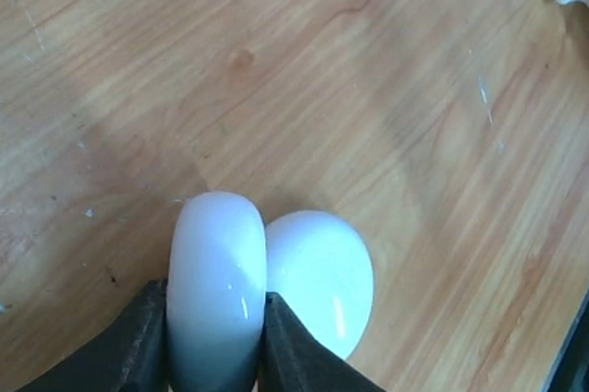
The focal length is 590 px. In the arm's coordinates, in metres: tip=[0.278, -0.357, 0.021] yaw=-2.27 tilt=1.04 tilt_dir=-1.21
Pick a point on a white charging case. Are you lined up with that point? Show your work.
White charging case: pixel (216, 248)
Going straight down, the gripper lands at: (185, 292)
Error right in the picture: about -0.020 m (as if seen from straight overhead; perspective puts the point's pixel right of the landing spot)
Error up in the picture: about 0.015 m
Picture right, in the arm's axes = (cos(yaw), sin(yaw)) = (cos(-2.27), sin(-2.27)) = (-0.644, -0.765)
Picture up, in the arm's axes = (-sin(yaw), cos(yaw)) = (0.765, -0.644)
Move = error right * picture right + error up * picture up = -0.020 * (-0.644, -0.765) + 0.015 * (0.765, -0.644) = (0.024, 0.006) m
New position = tip + move = (0.278, -0.357) + (0.024, 0.006) = (0.302, -0.351) m
Distance to move = sqrt(0.024^2 + 0.006^2) = 0.025 m
Lined up (within 0.02 m)? 0.025 >= 0.02, so no
